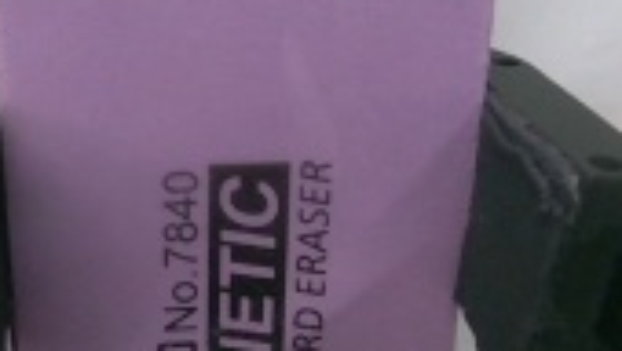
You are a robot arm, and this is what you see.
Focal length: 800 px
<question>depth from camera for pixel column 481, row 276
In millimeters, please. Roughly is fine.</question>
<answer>About 101 mm.</answer>
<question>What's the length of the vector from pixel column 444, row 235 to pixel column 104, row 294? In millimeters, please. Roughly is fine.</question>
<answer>About 43 mm.</answer>
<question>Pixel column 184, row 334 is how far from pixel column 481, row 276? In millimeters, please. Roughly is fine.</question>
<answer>About 37 mm.</answer>
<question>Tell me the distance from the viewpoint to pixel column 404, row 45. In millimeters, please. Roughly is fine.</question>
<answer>About 96 mm.</answer>
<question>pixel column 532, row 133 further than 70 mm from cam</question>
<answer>Yes.</answer>
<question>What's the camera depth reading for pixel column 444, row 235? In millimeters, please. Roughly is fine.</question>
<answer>About 104 mm.</answer>
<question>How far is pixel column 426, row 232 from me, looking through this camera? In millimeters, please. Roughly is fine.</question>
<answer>About 103 mm.</answer>
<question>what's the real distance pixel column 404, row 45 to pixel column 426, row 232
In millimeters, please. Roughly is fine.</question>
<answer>About 24 mm.</answer>
